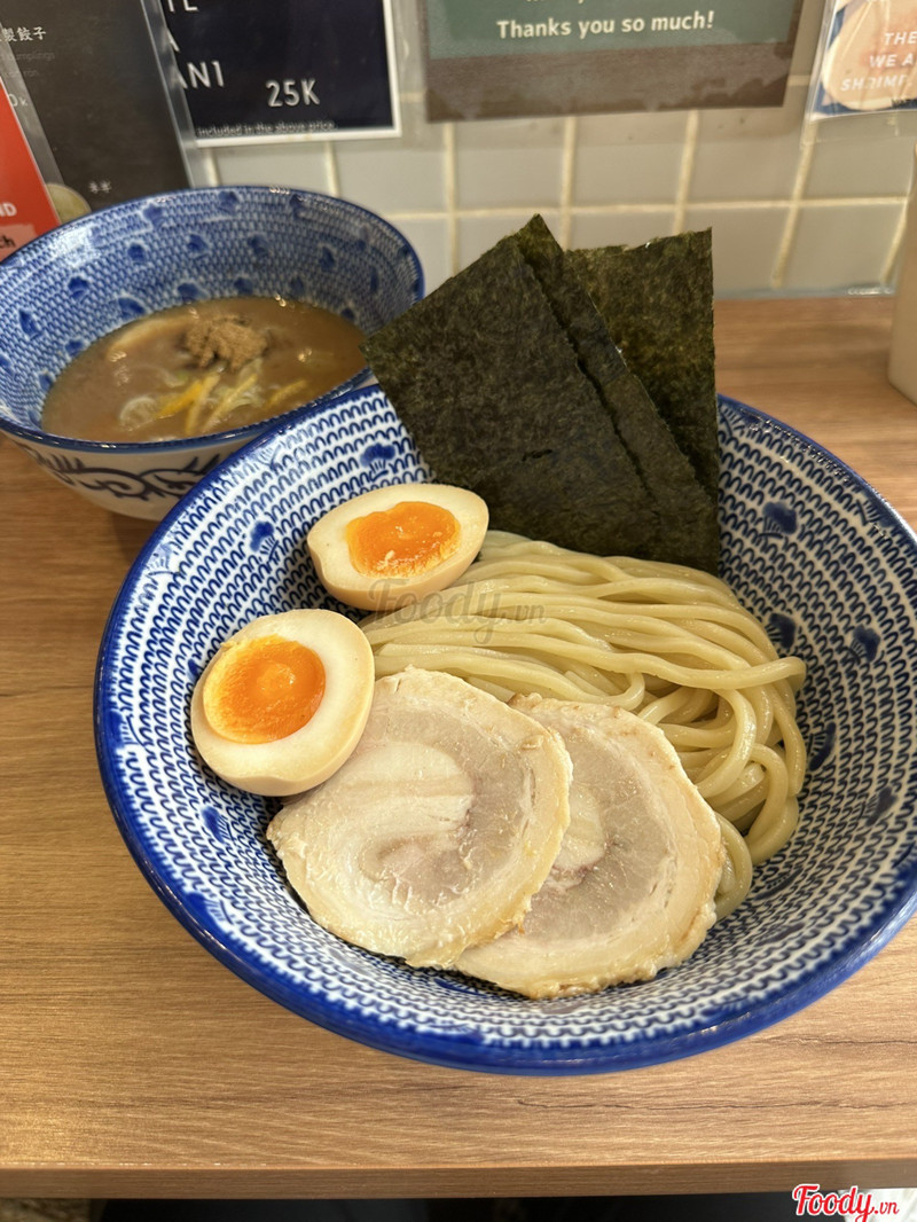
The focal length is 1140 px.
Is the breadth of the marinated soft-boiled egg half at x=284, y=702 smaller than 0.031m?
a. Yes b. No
b
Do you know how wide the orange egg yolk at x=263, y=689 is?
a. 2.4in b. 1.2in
b
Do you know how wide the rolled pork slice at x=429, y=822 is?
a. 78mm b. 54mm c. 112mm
a
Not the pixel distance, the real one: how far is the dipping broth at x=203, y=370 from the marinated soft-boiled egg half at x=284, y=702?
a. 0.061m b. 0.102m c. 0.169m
c
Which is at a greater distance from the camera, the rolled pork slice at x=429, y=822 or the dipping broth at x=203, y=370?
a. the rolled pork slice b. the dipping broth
b
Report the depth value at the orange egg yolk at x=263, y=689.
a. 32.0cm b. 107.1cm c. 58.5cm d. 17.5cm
a
